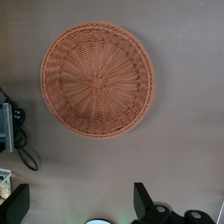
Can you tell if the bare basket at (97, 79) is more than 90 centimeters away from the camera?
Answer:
No.
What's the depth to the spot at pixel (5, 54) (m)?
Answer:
Roughly 0.511 meters.
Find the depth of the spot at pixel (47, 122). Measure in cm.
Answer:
Roughly 56.5 centimeters.
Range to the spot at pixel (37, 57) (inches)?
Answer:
Roughly 19.8 inches.
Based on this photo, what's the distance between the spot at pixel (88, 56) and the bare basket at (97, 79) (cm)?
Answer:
Roughly 6.3 centimeters.
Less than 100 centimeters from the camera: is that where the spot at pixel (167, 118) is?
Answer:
Yes.
